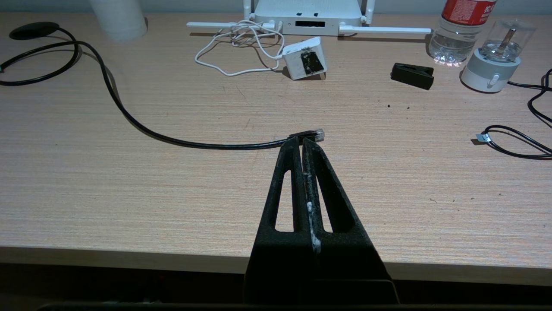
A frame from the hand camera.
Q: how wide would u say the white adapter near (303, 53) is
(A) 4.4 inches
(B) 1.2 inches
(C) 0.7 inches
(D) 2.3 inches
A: D
